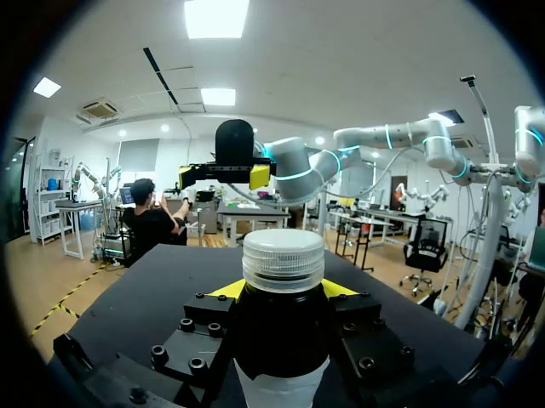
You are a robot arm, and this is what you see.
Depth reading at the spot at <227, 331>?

2.6 in

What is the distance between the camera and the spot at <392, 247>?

147.0 in

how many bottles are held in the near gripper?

just one

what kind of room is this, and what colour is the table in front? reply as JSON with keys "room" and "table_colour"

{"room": "robotics lab or workshop", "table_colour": "black"}

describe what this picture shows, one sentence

A wrist-view fisheye shot of a black gripper with yellow pads holding a dark bottle with a clear-white ribbed cap, with another robot arm reaching over the table and a person seated in the lab behind.

